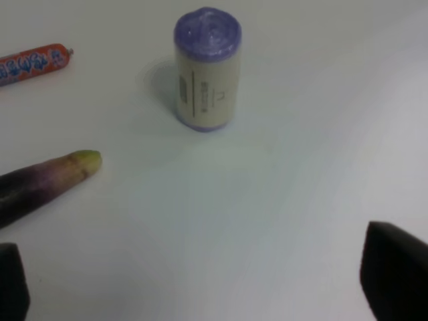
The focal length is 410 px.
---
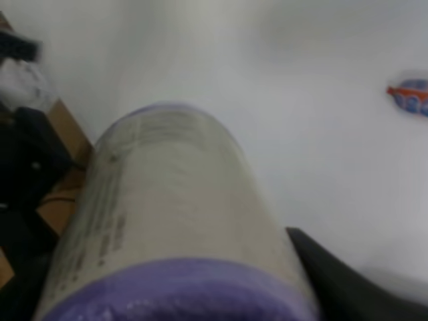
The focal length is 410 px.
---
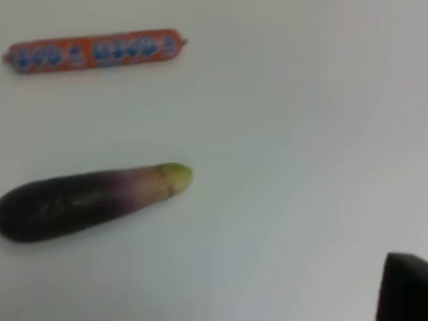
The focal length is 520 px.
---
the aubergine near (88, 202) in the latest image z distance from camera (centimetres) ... 40
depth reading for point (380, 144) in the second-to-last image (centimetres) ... 36
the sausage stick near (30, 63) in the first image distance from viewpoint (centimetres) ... 47
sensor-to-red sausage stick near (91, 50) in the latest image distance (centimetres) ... 51
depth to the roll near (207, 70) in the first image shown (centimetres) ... 37
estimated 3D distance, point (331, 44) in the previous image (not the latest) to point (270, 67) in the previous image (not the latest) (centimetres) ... 6
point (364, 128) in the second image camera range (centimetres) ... 37
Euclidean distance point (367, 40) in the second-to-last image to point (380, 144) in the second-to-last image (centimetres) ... 9
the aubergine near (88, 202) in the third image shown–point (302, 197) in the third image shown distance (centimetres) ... 18
